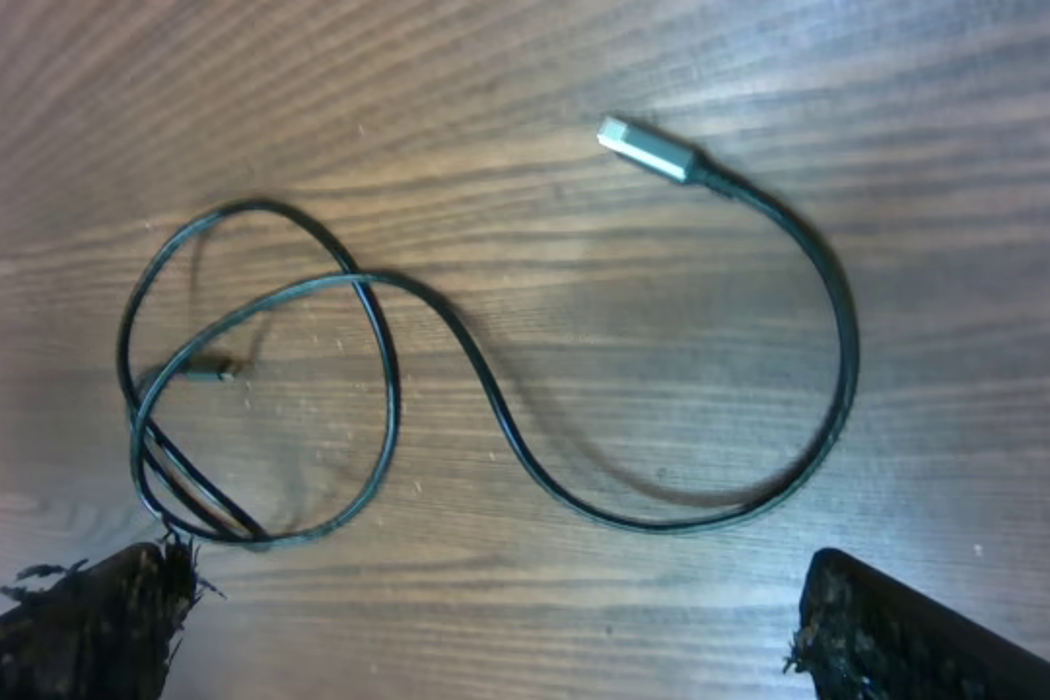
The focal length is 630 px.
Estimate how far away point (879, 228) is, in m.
0.169
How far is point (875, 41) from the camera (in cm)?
15.7
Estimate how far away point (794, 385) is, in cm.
19.2
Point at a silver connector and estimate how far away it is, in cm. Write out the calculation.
Position in the image: (652, 148)
Edges: (602, 128), (694, 169)
Size in the image = √((694 − 602)² + (169 − 128)²) = 101 px
Real size ≈ 2.9 cm
Distance = focal length × real size ÷ size in the image = 630 × 2.9 ÷ 101 = 18.1 cm
